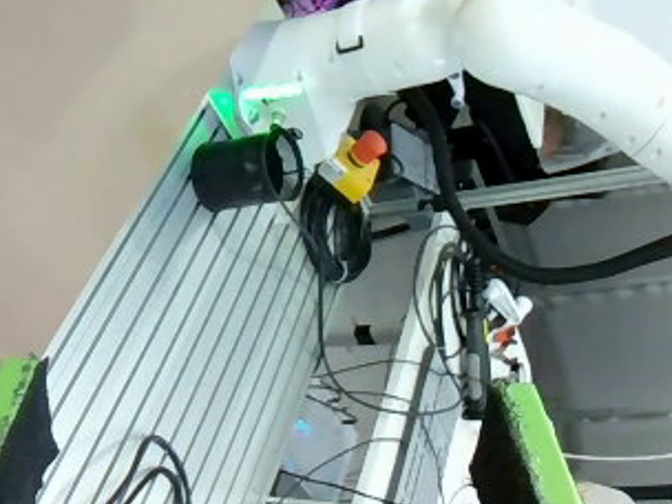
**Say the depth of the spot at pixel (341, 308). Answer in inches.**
Its depth is about 43.7 inches.

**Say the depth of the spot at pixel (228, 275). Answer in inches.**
Its depth is about 35.5 inches.

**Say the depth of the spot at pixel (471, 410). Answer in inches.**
Its depth is about 44.4 inches.

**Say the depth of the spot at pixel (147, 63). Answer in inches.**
Its depth is about 23.4 inches.

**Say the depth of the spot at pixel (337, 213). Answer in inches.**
Its depth is about 41.0 inches.

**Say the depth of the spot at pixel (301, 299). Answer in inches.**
Its depth is about 40.4 inches.

